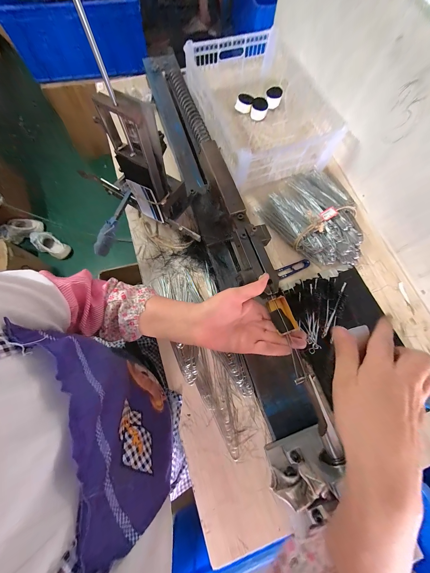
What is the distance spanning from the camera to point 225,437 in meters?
0.38

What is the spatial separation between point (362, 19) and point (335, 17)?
0.264 feet

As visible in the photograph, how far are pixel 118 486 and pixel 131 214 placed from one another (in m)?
0.50

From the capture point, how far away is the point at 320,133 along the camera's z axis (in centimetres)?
45.8

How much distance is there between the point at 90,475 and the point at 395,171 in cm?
69.9

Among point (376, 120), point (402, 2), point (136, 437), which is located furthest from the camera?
point (376, 120)

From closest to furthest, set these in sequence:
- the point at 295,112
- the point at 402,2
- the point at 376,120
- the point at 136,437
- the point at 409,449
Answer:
the point at 409,449, the point at 136,437, the point at 402,2, the point at 376,120, the point at 295,112

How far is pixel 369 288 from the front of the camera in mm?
470

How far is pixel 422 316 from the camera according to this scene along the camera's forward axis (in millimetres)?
453

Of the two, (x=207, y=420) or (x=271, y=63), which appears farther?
(x=271, y=63)

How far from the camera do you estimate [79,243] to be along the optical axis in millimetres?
1256

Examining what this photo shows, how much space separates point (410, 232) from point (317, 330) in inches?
12.31

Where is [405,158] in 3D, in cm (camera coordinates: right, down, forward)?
(39.3, -26.4, 41.7)

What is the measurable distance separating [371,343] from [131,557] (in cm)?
28.6

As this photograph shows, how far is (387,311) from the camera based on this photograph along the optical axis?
460 mm

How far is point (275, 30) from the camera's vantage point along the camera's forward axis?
54.1 centimetres

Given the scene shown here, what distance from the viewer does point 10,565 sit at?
0.11 metres

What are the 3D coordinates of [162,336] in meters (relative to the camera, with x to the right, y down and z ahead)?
(-0.079, 0.075, 0.305)

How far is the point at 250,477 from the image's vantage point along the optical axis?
14.27 inches

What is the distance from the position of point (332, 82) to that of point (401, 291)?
55.2 centimetres

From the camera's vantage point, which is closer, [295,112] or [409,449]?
[409,449]

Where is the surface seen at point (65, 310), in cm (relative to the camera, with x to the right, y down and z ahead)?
(-19.5, 3.1, 26.3)

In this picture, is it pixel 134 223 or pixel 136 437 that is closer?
pixel 136 437
